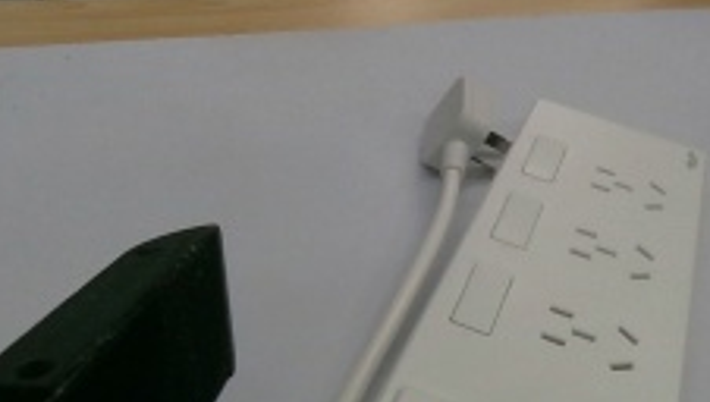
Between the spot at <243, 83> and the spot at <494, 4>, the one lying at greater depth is the spot at <494, 4>.
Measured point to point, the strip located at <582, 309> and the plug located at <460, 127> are 10.4 centimeters apart.
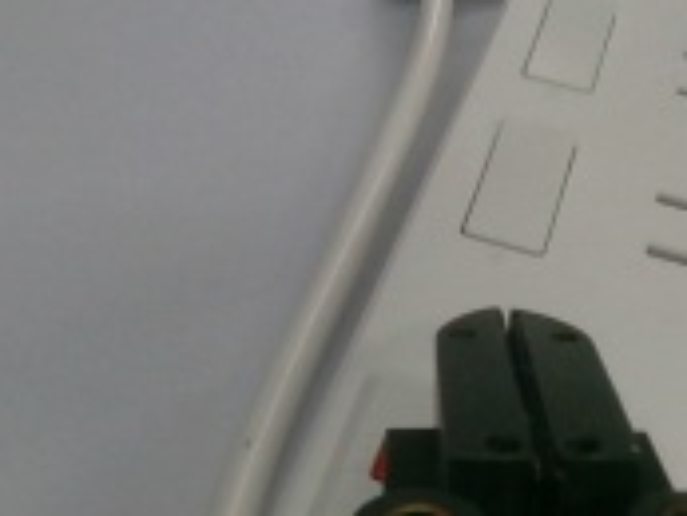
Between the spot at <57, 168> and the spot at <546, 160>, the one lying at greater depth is the spot at <57, 168>.
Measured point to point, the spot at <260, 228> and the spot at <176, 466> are 5.3 centimeters apart.
